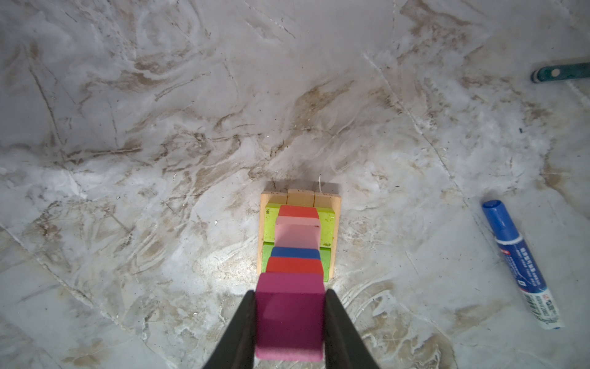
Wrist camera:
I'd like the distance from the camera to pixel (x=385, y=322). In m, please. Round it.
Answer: 0.22 m
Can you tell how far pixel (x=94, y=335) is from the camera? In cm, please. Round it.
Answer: 23 cm
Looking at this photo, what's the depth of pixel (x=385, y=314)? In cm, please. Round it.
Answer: 22 cm
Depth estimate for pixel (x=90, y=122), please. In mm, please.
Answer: 204 mm
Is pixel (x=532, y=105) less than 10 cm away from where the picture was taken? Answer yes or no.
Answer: no
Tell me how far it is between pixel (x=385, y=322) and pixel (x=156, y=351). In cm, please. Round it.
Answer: 26 cm
